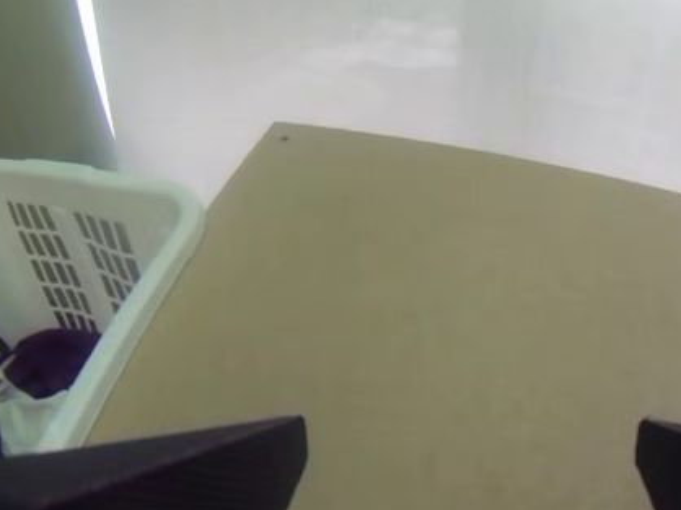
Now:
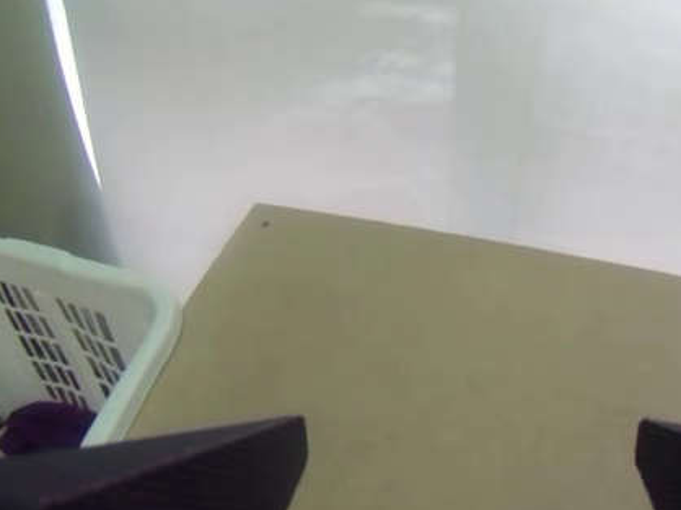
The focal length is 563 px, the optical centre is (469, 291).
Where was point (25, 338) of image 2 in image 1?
[37, 261]
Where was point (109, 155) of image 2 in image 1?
[123, 90]
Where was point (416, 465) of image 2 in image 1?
[432, 344]
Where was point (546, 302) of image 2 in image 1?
[552, 209]
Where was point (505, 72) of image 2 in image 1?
[514, 5]
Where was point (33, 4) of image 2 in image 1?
out of view
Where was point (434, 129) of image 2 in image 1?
[444, 58]
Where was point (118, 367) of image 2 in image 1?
[131, 280]
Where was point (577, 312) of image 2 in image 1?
[581, 218]
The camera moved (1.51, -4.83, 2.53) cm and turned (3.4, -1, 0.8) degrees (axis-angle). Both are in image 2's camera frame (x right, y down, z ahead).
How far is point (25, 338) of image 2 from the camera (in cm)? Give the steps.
Same point in image 1: (37, 261)
Lens distortion: too large to triangulate
Depth ≈ 48.4 cm
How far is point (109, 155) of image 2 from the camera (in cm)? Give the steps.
Same point in image 1: (123, 90)
Lens distortion: too large to triangulate
Depth ≈ 64.5 cm
